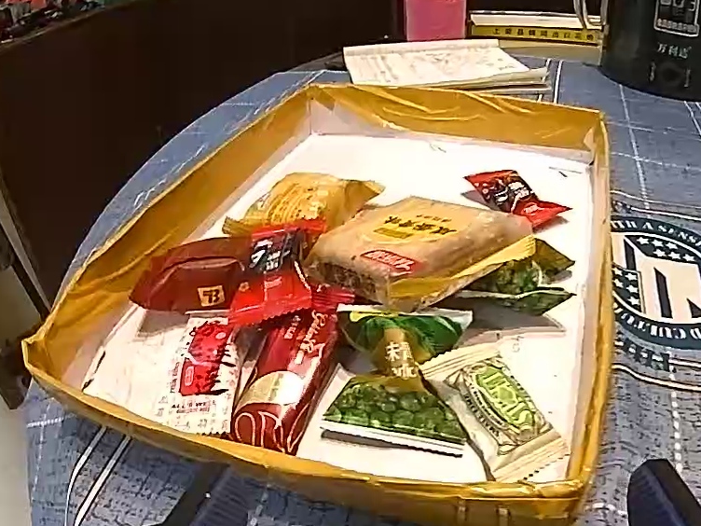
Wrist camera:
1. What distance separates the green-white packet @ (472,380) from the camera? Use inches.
8.2 inches
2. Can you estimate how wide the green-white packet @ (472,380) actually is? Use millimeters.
27 millimeters
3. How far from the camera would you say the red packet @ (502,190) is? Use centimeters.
34.2 centimeters
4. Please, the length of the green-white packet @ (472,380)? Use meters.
0.055 meters
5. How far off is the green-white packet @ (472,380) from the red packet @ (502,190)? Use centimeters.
16.8 centimeters
